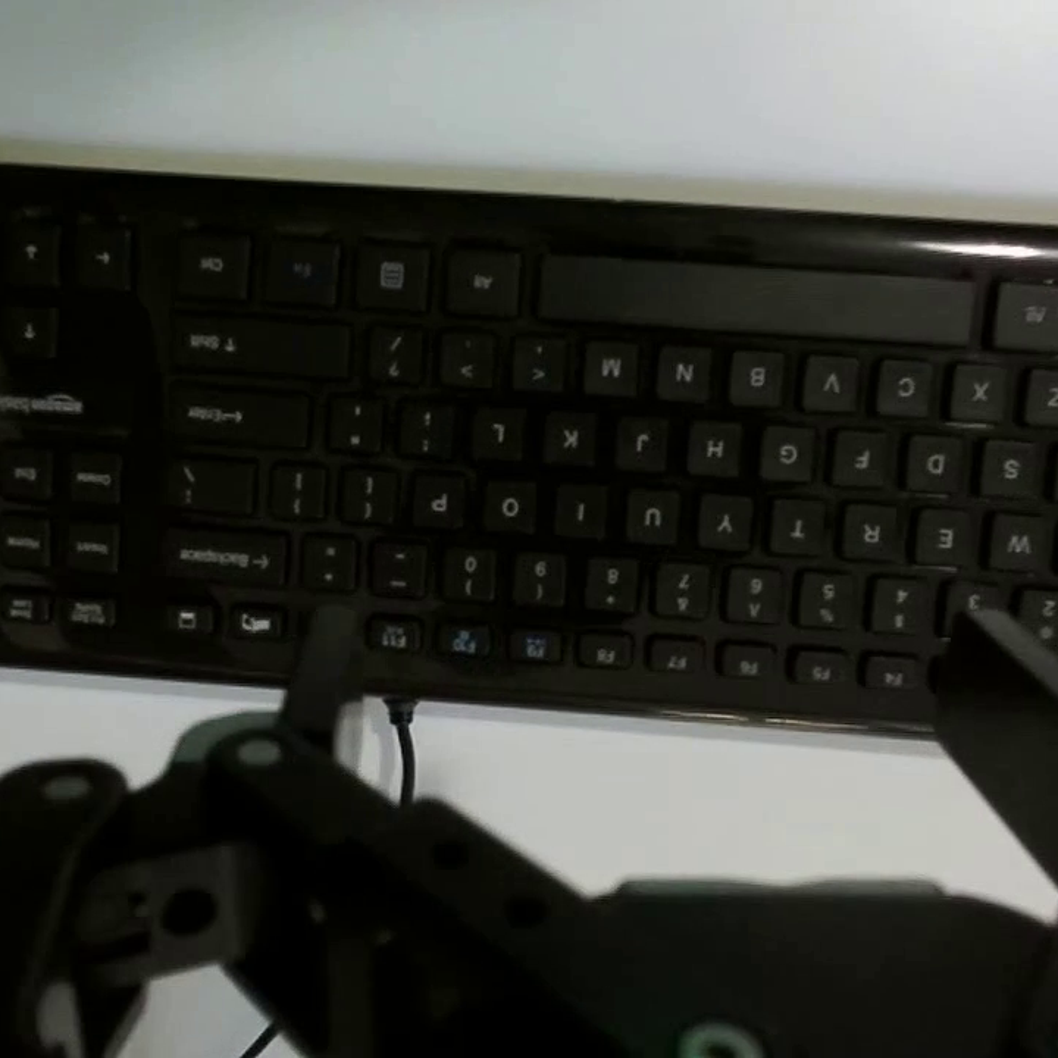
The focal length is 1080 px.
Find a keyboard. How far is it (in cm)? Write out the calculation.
Location: (52, 416)
Opposite edges: (427, 697), (457, 192)
Size in the image = √((457 - 427)² + (697 - 192)²) = 506 px
Physical size ≈ 13.5 cm
Depth = focal length · physical size / size in the image = 1080 · 13.5 / 506 = 28.8 cm
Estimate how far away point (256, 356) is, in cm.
28.5
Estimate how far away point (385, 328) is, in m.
0.282
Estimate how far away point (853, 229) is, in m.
0.275
